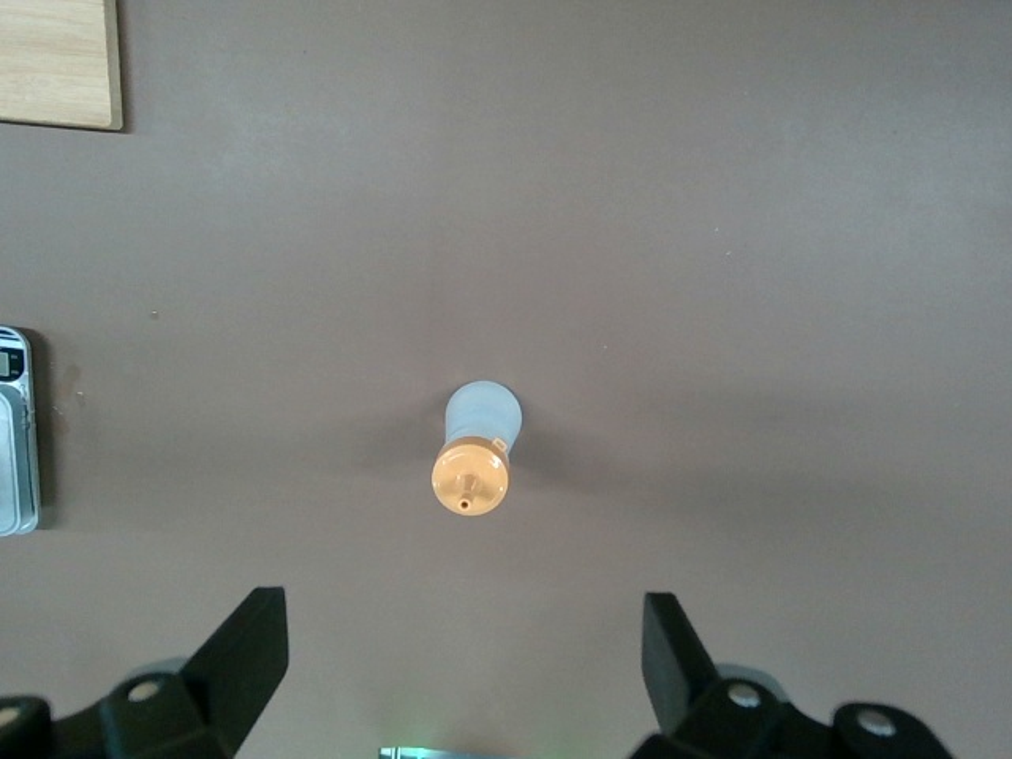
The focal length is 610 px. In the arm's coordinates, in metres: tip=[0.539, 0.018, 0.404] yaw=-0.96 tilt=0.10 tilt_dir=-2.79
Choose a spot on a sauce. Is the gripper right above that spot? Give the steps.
Sauce: pixel (476, 449)
Going straight down, the gripper lands at: (504, 355)
Error right in the image ~ -0.016 m
Error up in the image ~ -0.039 m
Image right, in the arm's axes = (cos(yaw), sin(yaw)) = (cos(-0.96), sin(-0.96)) = (0.574, -0.819)
Image up, in the arm's axes = (-sin(yaw), cos(yaw)) = (0.819, 0.574)
Move = error right * image right + error up * image up = -0.016 * (0.574, -0.819) + (-0.039) * (0.819, 0.574) = (-0.041, -0.009) m
Goal = tip + move = (0.539, 0.018) + (-0.041, -0.009) = (0.498, 0.009) m
Length of the move = sqrt((-0.041)**2 + (-0.009)**2) = 0.042 m
Lined up (within 0.02 m)? 0.042 >= 0.02, so no
